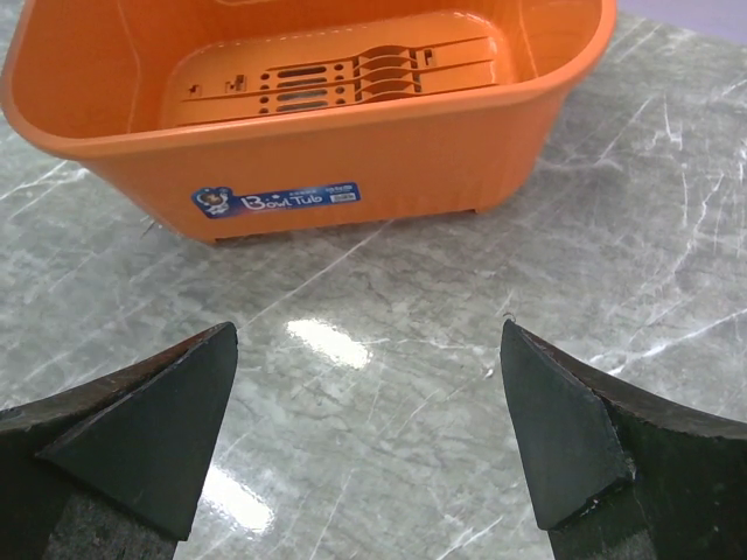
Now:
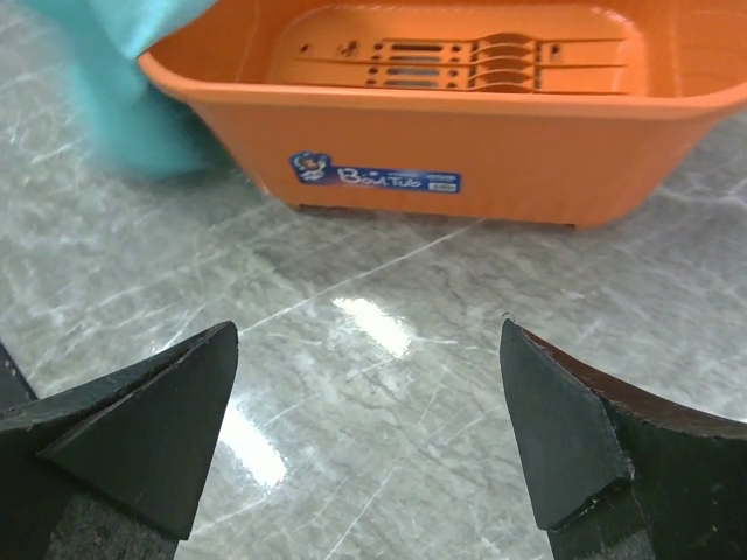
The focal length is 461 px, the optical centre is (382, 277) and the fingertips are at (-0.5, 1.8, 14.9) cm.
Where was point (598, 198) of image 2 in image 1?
[484, 182]
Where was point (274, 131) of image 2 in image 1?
[170, 173]
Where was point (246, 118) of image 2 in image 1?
[139, 166]
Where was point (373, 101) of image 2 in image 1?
[266, 129]
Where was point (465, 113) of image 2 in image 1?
[356, 125]
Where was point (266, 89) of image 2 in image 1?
[161, 134]
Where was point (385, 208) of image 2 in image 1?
[297, 227]
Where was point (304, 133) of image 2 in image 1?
[200, 171]
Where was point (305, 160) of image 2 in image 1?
[207, 196]
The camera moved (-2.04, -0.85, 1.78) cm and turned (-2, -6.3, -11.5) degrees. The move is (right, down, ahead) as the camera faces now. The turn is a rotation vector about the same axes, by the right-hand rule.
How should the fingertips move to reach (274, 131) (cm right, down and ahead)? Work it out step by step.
Same point in image 1: (170, 173)
Lens distortion: small, but the parallax is too slight for a reliable depth
Depth ≈ 28.4 cm
Right of the camera = (x - centre x) * depth / focal length = (274 - 382) * 28.4 / 461 = -6.7 cm
Down from the camera = (y - centre y) * depth / focal length = (131 - 277) * 28.4 / 461 = -9.0 cm
From the fingertips = (right, down, depth) - fingertips = (-6.7, -9.0, 28.4) - (-0.5, 1.8, 14.9) = (-6.2, -10.8, 13.5) cm
If I closed now, would that point be between the fingertips? no
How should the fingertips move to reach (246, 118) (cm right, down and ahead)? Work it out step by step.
Same point in image 1: (139, 166)
Lens distortion: small, but the parallax is too slight for a reliable depth
Depth ≈ 27.5 cm
Right of the camera = (x - centre x) * depth / focal length = (246 - 382) * 27.5 / 461 = -8.1 cm
Down from the camera = (y - centre y) * depth / focal length = (118 - 277) * 27.5 / 461 = -9.5 cm
From the fingertips = (right, down, depth) - fingertips = (-8.1, -9.5, 27.5) - (-0.5, 1.8, 14.9) = (-7.6, -11.3, 12.6) cm
If I closed now, would that point be between the fingertips? no
